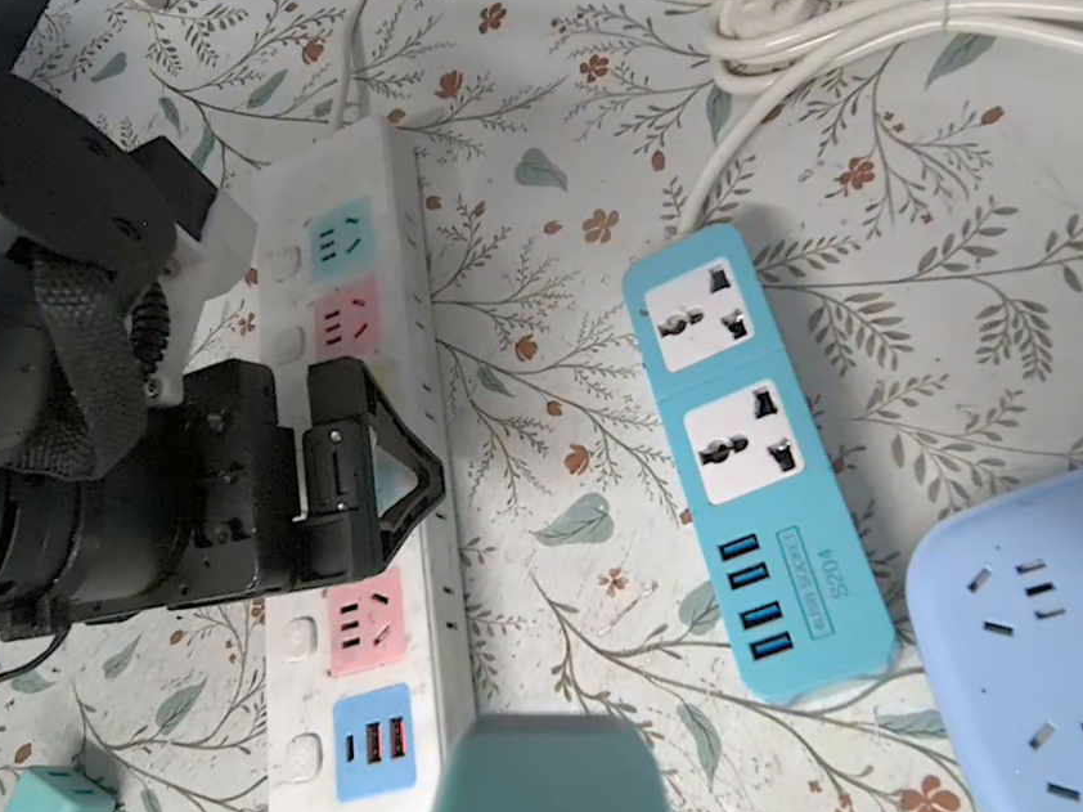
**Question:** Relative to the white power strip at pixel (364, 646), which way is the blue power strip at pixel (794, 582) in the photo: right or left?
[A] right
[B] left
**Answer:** [A] right

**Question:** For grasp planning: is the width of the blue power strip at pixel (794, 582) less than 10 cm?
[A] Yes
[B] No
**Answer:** [A] Yes

